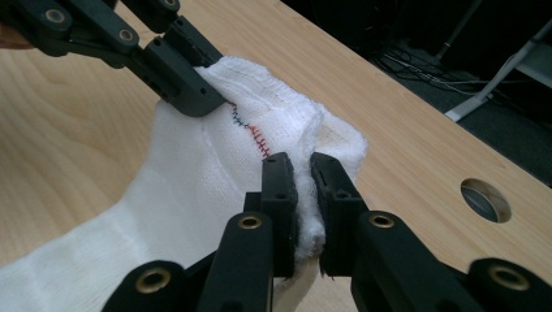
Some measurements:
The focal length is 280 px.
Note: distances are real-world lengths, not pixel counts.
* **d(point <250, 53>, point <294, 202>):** 31 cm.
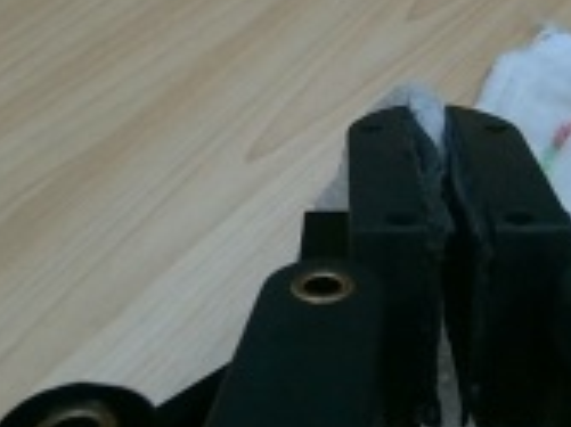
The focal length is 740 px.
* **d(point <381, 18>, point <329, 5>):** 2 cm.
